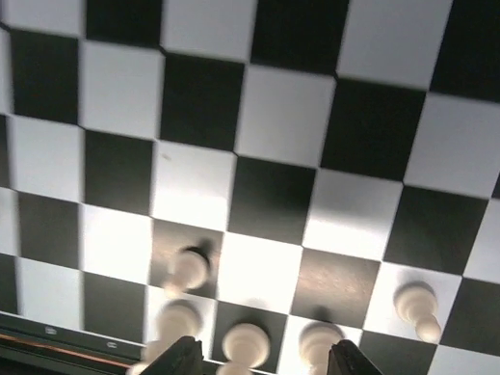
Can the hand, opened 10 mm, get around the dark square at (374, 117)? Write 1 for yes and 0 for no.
0
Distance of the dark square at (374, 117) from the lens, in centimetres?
13.3 cm
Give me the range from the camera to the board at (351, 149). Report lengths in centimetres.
13.7 cm
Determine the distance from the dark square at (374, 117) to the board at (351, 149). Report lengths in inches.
0.5 in
